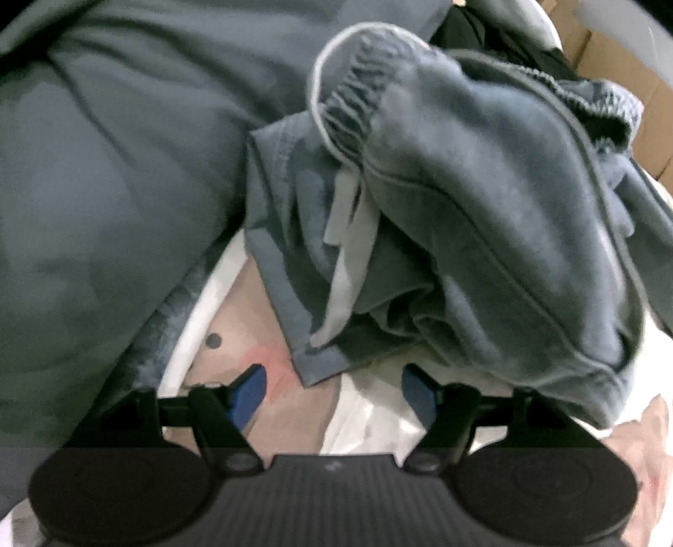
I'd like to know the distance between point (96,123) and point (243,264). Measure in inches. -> Just about 5.2 in.
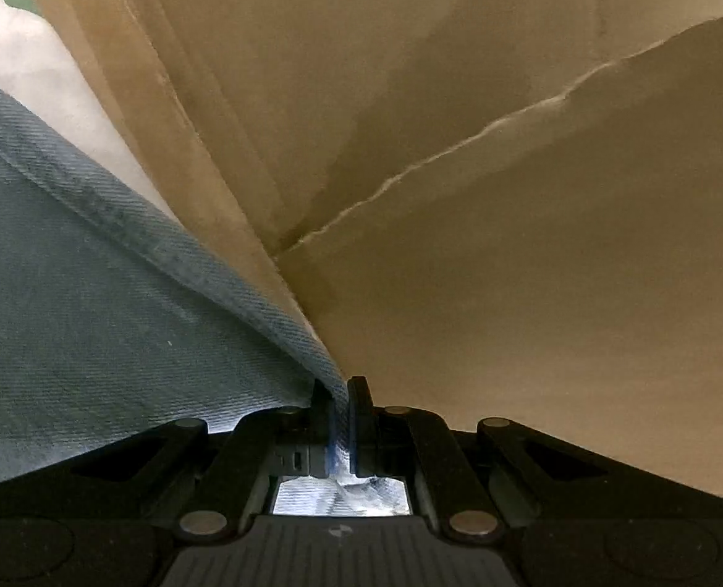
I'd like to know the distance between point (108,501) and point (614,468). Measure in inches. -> Just about 3.4 in.
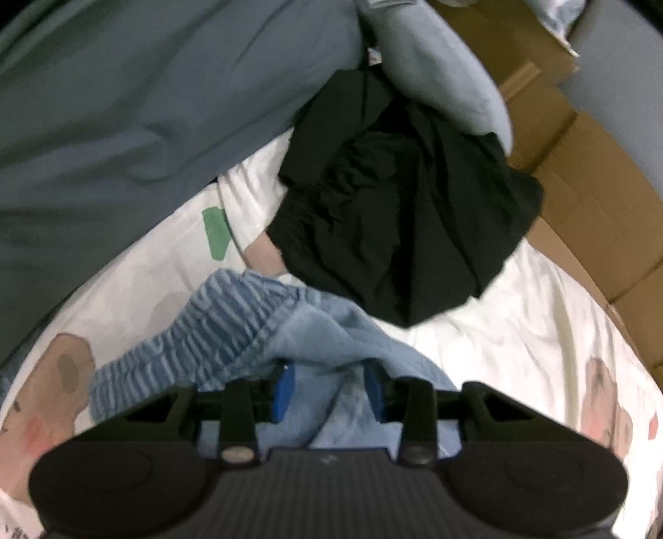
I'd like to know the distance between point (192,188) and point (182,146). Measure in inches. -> Just about 2.0 in.
